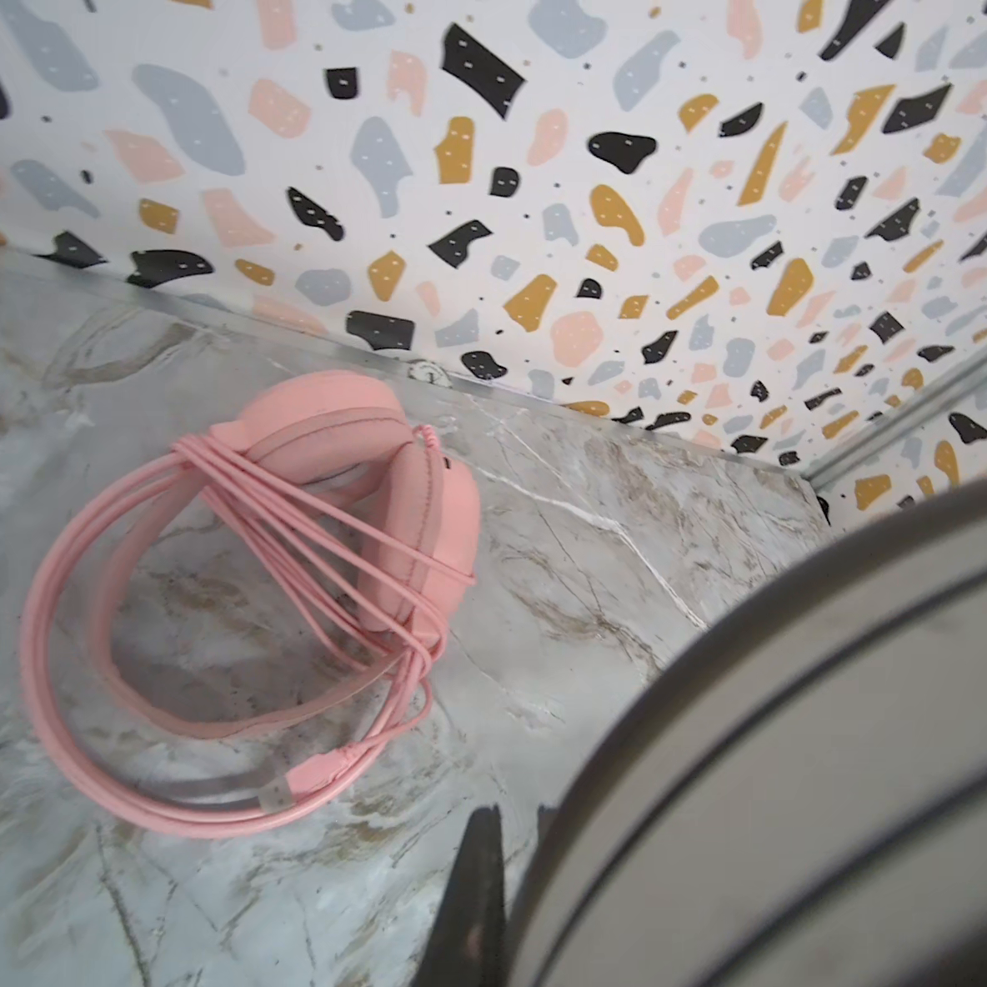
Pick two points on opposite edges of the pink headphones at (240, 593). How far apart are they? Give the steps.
Real size ~ 16.9 cm
Opposite edges: (131, 473), (382, 748)
Size in pixels = sqrt((382 - 131)**2 + (748 - 473)**2) = 372 px
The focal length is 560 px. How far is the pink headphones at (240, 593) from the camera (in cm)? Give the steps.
Depth = focal length * real size / size in pixels = 560 * 16.9 / 372 = 25.4 cm
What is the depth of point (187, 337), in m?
0.370
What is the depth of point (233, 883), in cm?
25.5
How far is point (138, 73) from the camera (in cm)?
29.7
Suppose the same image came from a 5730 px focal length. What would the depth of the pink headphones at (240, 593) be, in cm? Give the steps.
Depth = focal length * real size / size in pixels = 5730 * 16.9 / 372 = 260.3 cm
